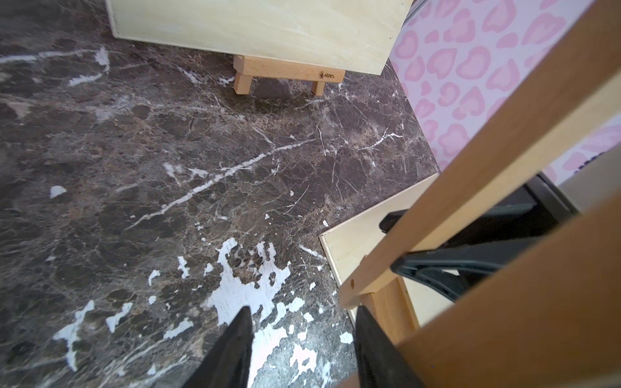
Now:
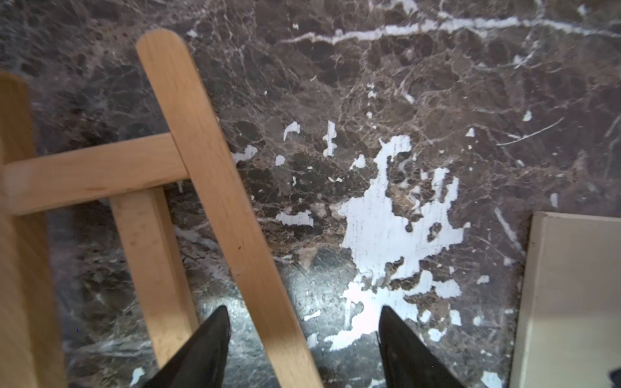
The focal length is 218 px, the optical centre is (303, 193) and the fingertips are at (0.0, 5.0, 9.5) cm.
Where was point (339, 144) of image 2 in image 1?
[190, 266]
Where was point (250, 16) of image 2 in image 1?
[96, 226]
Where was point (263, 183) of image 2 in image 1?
[145, 321]
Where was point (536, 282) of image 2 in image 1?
[335, 269]
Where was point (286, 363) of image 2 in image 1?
out of view
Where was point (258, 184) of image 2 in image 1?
[141, 324]
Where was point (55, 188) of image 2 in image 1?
out of view
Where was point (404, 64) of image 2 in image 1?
[212, 202]
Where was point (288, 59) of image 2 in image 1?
[134, 237]
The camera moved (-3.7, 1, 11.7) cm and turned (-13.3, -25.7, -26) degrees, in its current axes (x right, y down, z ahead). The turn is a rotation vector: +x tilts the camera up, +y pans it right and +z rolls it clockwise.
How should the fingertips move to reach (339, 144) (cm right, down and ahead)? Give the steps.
Same point in image 1: (190, 266)
Lens distortion: small
Without the rotation = (190, 266) rotated by (13.3, 25.7, 26) degrees = (289, 180)
Parallax in x = 289 - 339 = -50 px
Pixels from centre = 289 - 303 = -14 px
Depth = (focal length * move right - pixels from centre * move ahead) / parallax = (218 * (-3.7) - (-14) * 11.7) / (-50) = (-806.6 - (-163.8)) / (-50) = -642.8 / (-50) = 12.9 cm
Right of the camera ≈ 2.1 cm
Down from the camera ≈ -2.7 cm
Offset = (right, down, depth) - fingertips = (2.1, -2.7, 12.9) - (0.0, 5.0, 9.5) = (2.1, -7.7, 3.4) cm
Between the fingers? no
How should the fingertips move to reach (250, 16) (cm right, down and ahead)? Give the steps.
Same point in image 1: (96, 226)
Lens distortion: small, but non-square pixels can throw off triangulation
Depth ≈ 12.2 cm
Right of the camera ≈ -2.9 cm
Down from the camera ≈ -9.3 cm
Offset = (right, down, depth) - fingertips = (-2.9, -9.3, 12.2) - (0.0, 5.0, 9.5) = (-2.9, -14.3, 2.7) cm
Between the fingers? no
